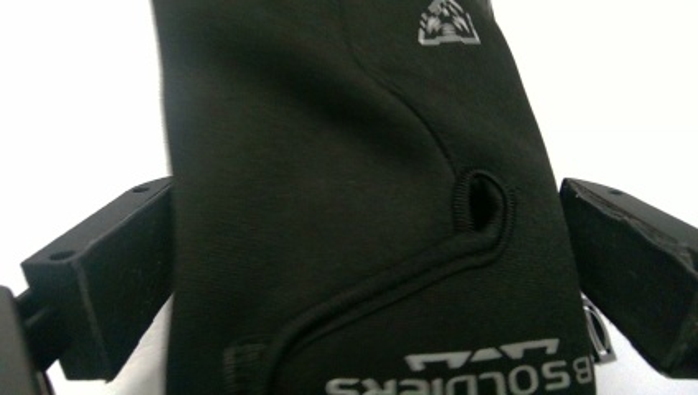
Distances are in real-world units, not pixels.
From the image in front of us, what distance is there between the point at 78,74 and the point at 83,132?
0.075 feet

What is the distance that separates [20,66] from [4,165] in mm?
37

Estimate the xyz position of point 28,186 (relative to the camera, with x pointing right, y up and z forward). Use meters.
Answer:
(-0.098, 0.003, 0.108)

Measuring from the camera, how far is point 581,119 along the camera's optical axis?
0.440ft

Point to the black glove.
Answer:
[330, 165]

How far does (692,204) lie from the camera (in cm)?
12.5

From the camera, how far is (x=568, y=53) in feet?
0.47

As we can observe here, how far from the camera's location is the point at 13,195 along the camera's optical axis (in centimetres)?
10.7

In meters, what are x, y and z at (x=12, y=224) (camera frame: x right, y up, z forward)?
(-0.099, -0.008, 0.104)

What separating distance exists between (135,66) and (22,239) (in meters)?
0.07

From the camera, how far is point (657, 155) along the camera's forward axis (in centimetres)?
13.1

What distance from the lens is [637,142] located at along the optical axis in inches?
5.23

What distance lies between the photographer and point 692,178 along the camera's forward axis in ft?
0.42

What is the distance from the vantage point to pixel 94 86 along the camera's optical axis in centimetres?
12.1

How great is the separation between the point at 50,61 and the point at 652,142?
220 millimetres
